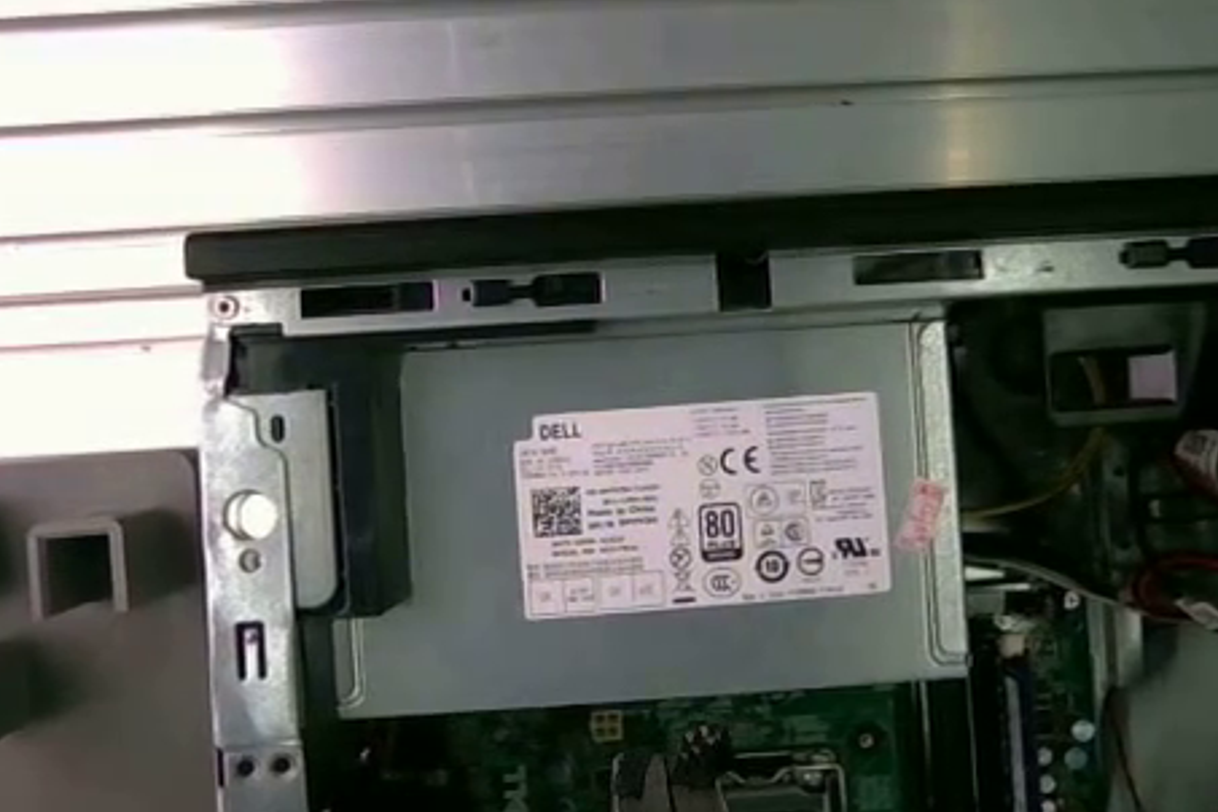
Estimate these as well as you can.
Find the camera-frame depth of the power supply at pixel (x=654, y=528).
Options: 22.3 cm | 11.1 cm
22.3 cm
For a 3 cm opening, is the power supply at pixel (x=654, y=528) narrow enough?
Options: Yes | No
No
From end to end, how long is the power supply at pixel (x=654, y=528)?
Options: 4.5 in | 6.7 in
4.5 in
